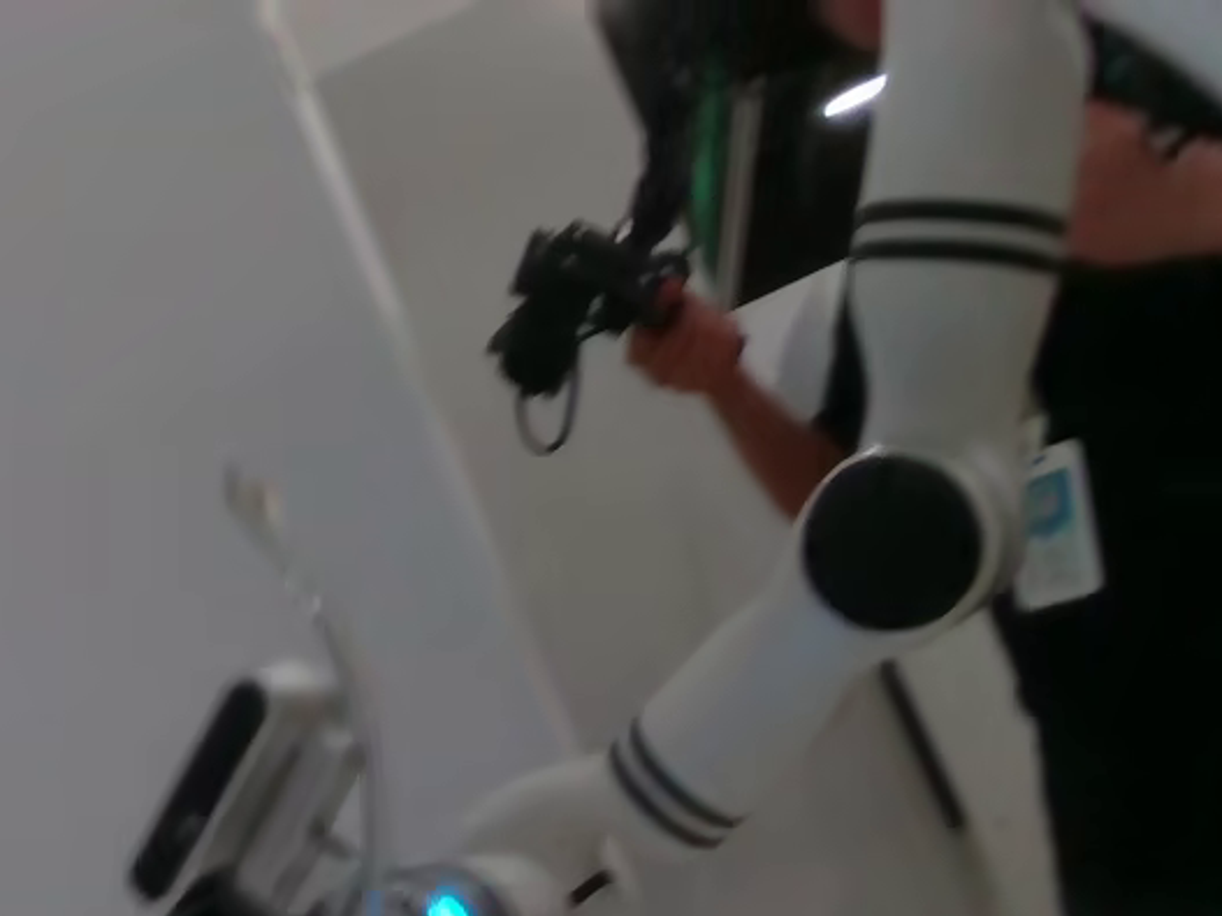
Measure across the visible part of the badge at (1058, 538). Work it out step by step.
Actual span ≈ 10.9 cm
Opposite edges: (1058, 444), (1058, 604)
Span in pixels = 604 − 444 = 160 px
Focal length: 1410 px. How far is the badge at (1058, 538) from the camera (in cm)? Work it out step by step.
Depth = focal length × actual span / span in pixels = 1410 × 10.9 / 160 = 96.1 cm
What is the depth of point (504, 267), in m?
2.000
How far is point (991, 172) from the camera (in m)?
0.565
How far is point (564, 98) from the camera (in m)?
2.025
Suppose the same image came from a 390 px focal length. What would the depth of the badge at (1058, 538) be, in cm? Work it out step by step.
Depth = focal length × actual span / span in pixels = 390 × 10.9 / 160 = 26.6 cm
